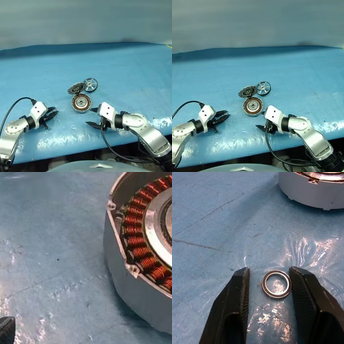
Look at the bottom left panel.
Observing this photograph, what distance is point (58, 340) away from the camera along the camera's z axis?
0.461ft

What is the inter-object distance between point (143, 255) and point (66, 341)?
5.0cm

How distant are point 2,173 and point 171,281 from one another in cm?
13.0

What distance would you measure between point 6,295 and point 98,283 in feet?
0.149

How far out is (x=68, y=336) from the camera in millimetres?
142

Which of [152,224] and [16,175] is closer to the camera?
[152,224]

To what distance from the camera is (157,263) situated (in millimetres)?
138

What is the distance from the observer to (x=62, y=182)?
20.3 centimetres

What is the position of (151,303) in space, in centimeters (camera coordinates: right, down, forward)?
(2.5, 1.8, 12.6)

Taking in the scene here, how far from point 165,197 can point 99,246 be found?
0.135ft

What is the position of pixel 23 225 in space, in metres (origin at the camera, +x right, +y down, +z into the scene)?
(-0.035, -0.018, 0.180)

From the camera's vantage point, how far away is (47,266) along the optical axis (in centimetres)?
16.4

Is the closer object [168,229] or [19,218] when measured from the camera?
[168,229]

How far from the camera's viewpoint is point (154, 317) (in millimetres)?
130

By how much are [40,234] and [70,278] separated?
0.033 m

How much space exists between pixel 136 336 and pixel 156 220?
0.053 m

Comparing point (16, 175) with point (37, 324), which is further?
point (16, 175)

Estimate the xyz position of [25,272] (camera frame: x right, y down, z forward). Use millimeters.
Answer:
(-31, 7, 161)

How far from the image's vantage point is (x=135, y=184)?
0.166 meters

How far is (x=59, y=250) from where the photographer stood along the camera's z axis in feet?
0.562

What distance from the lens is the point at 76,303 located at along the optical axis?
6.01 inches
